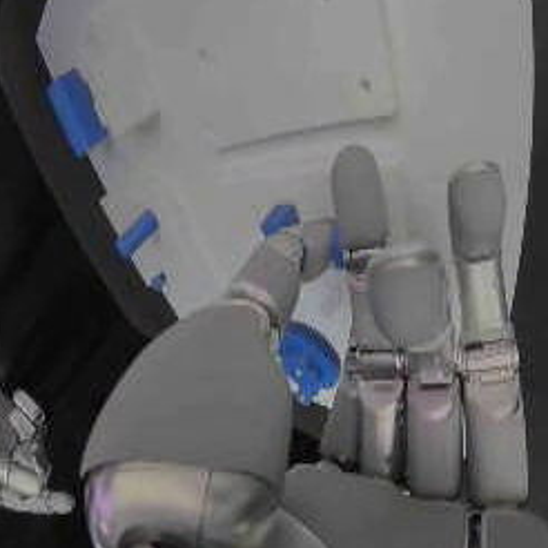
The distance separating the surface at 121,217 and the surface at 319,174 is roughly 25.7 cm.
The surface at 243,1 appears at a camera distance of 11.0 cm.
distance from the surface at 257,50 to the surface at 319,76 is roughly 3.1 cm
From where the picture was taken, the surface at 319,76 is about 11.1 cm away.
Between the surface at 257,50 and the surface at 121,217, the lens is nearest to the surface at 257,50.
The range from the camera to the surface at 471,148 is 9.6 cm.
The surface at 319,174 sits 13.9 cm from the camera.
